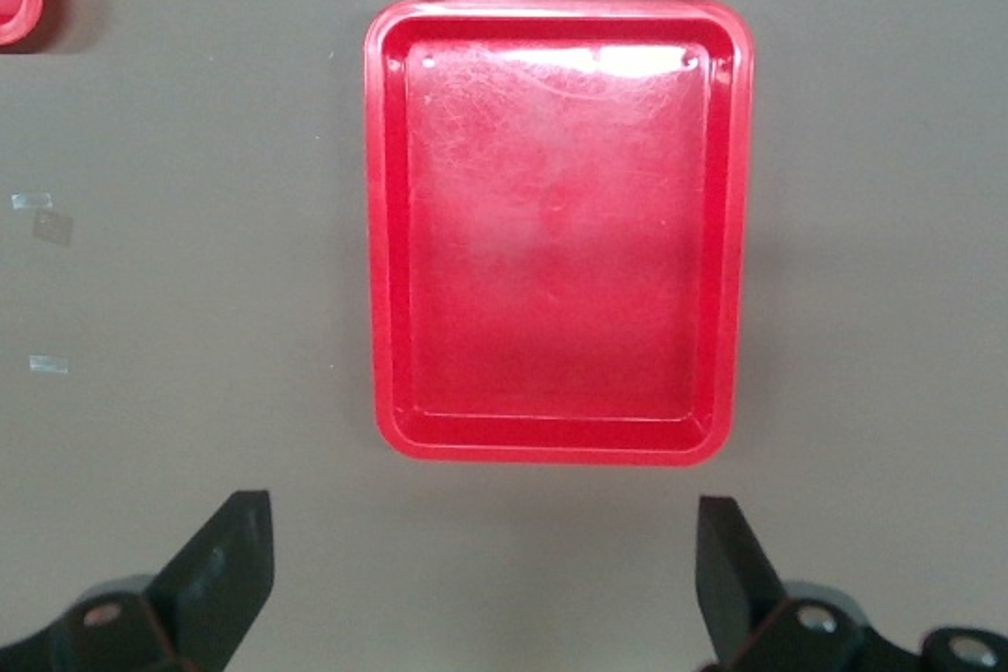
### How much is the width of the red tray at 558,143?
261mm

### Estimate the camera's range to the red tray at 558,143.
528mm

